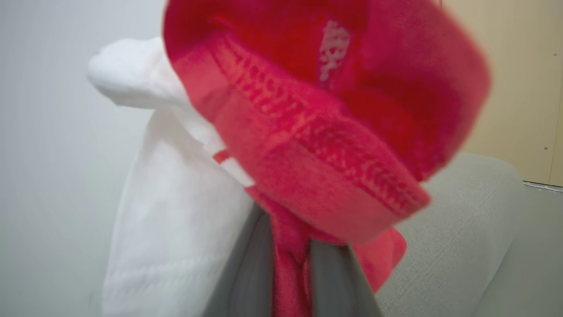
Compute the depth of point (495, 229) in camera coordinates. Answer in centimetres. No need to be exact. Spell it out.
Fifty-three centimetres.

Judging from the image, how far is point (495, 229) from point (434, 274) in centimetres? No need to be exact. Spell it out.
Thirty-one centimetres.

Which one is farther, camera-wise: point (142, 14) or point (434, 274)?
Point (142, 14).

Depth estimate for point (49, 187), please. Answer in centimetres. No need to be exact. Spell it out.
Fifty centimetres.

